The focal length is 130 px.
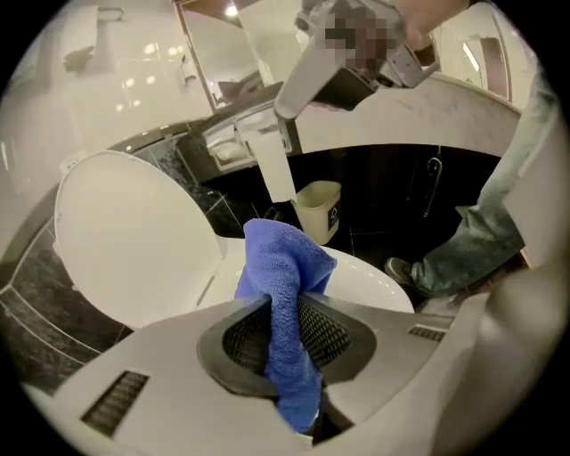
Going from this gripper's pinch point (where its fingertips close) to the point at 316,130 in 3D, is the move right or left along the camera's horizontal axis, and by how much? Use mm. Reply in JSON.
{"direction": "right", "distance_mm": 94}

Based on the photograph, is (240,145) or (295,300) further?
(240,145)

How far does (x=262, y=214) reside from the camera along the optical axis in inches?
46.64

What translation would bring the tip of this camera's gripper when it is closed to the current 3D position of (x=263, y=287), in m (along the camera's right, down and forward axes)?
(-0.022, -0.007, -0.012)

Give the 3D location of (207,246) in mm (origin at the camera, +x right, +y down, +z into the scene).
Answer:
(-215, 55, 362)

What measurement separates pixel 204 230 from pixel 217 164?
1.009ft

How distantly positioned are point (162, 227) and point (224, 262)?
0.189 metres

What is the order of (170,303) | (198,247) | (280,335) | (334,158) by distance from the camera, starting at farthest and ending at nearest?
(334,158)
(198,247)
(170,303)
(280,335)

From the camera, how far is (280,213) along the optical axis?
4.121ft

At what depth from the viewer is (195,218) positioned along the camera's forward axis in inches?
13.55

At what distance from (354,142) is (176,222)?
0.547 meters

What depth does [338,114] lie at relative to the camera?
0.292m

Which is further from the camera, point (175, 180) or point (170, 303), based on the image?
point (175, 180)

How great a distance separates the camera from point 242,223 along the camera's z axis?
0.934 m

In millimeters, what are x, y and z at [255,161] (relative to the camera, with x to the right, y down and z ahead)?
(-99, -243, 463)

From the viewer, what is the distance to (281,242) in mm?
104

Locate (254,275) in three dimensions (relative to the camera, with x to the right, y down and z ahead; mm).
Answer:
(-22, 38, 103)

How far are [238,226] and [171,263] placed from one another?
626 mm

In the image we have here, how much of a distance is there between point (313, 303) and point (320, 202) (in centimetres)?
79.4

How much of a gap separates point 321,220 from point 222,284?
543mm

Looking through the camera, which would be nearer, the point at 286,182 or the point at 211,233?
the point at 211,233

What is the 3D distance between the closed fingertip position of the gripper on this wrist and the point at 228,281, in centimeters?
27.6

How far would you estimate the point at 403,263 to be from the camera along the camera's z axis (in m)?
0.595

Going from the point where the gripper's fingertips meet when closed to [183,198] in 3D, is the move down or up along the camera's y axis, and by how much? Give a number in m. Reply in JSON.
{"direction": "up", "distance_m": 0.135}

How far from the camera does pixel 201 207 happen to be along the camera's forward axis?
63.3cm

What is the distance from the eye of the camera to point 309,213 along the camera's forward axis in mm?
661

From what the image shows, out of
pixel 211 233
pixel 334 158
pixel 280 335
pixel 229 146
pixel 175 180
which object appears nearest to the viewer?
pixel 280 335
